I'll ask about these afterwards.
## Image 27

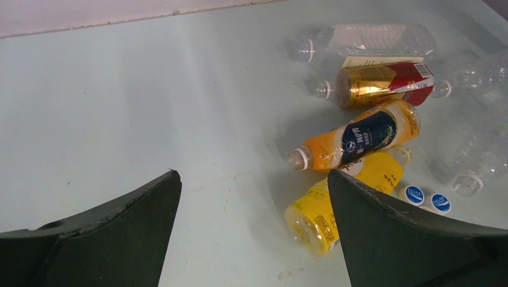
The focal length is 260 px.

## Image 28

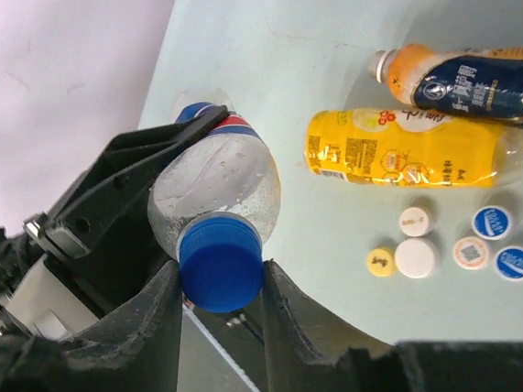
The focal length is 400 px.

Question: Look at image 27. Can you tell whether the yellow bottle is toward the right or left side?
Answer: right

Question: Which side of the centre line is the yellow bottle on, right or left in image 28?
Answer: right

